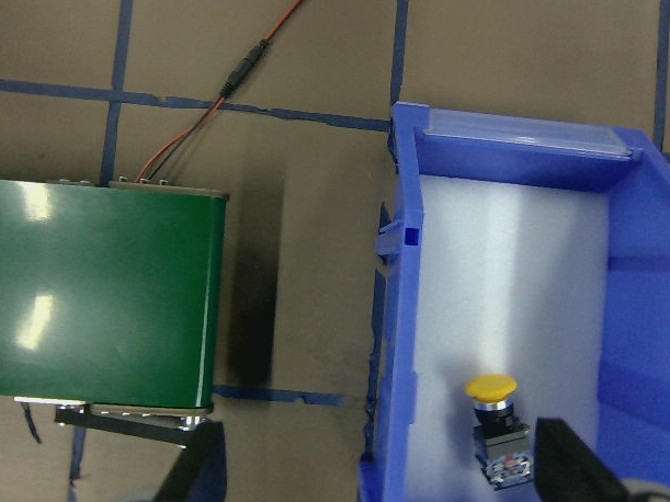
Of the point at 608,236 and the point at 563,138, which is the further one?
the point at 608,236

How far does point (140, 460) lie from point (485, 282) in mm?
321

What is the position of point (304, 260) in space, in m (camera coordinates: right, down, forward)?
(-0.026, 0.008, 0.436)

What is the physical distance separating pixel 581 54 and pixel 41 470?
0.586m

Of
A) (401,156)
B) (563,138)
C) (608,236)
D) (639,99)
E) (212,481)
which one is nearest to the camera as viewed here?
(212,481)

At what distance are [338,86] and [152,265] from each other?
8.50 inches

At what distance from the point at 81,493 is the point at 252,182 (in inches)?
11.68

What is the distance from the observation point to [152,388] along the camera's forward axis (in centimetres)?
35.8

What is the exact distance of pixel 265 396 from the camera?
43.2cm

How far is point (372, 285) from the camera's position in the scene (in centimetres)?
43.8

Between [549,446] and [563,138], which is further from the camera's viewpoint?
[563,138]

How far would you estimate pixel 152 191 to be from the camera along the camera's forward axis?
1.190 ft

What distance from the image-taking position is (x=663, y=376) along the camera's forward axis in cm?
34.3

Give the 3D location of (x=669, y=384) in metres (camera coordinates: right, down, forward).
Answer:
(0.223, 0.089, 0.337)

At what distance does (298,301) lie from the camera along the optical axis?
0.435 meters

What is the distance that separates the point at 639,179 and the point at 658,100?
0.120 m

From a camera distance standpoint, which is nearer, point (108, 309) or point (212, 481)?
point (212, 481)

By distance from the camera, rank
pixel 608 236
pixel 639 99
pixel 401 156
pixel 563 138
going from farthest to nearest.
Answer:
1. pixel 639 99
2. pixel 608 236
3. pixel 563 138
4. pixel 401 156

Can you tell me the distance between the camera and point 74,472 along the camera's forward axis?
42.6cm

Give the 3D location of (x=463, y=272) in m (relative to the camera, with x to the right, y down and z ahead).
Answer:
(0.104, 0.017, 0.411)

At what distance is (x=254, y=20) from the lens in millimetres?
438

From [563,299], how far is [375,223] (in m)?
0.166

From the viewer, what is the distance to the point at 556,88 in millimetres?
447
